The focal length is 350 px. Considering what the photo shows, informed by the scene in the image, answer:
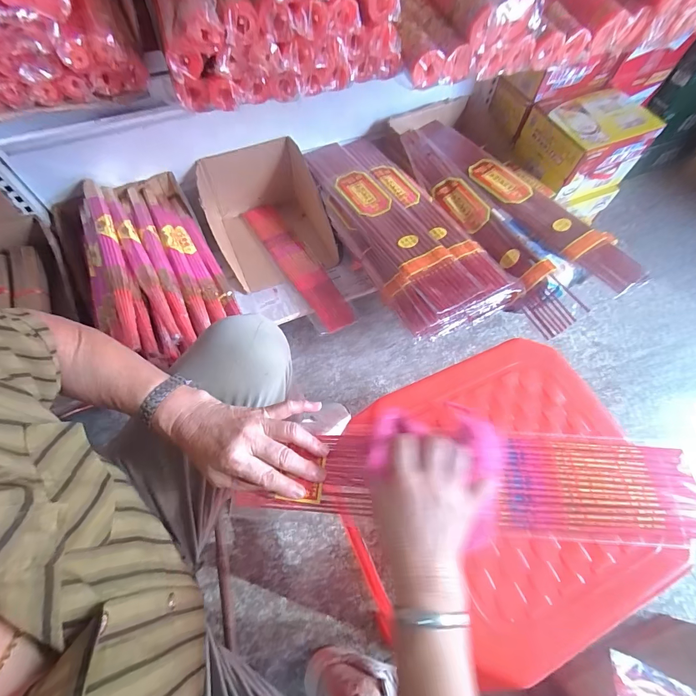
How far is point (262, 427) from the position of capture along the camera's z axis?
0.355 metres

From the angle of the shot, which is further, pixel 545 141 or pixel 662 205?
pixel 662 205

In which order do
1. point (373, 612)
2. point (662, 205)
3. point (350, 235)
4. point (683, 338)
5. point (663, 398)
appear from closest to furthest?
point (373, 612) < point (350, 235) < point (663, 398) < point (683, 338) < point (662, 205)

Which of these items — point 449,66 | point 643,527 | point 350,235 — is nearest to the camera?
point 643,527

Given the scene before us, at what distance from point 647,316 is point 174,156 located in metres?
1.401

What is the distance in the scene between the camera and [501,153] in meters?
1.166

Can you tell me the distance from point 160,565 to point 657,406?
1.166 meters

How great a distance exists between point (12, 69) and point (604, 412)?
0.740 meters

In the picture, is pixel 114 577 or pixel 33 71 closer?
pixel 114 577

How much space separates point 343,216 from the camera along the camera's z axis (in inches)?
34.66

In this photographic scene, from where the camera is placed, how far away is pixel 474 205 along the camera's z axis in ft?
2.917

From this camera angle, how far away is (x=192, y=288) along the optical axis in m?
0.698

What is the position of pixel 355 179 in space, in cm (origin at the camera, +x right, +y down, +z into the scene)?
(1.8, -43.9, 91.9)

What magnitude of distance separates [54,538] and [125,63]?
0.463 meters

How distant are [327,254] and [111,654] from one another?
931 millimetres

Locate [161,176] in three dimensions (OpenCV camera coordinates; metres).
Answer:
(-0.448, -0.411, 0.846)

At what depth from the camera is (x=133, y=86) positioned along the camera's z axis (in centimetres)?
40.2

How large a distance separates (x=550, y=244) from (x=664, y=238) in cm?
82.6

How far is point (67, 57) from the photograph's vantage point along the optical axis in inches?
14.24

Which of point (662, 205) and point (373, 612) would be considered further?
point (662, 205)

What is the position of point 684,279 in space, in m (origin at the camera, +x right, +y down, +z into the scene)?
(1.121, -0.228, 1.178)

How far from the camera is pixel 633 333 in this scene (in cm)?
104.8

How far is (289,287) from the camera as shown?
0.884m
